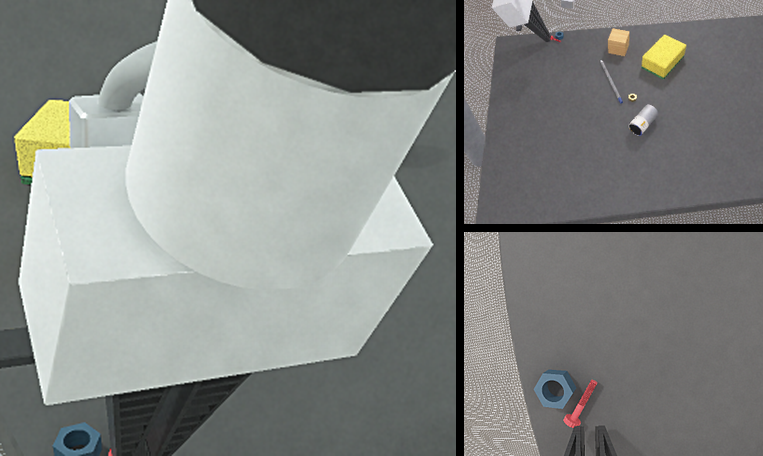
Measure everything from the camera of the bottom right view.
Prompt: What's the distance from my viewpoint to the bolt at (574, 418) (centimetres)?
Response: Its depth is about 12.8 centimetres.

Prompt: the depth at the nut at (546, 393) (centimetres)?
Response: Approximately 12.8 centimetres.

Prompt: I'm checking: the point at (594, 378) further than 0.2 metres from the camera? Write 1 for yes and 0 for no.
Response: 0

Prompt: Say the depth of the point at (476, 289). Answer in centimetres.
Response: It's about 74.7 centimetres away.

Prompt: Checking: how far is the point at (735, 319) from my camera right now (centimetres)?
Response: About 12.5 centimetres.

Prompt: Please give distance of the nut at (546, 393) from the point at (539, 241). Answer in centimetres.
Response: I get 8.8 centimetres.

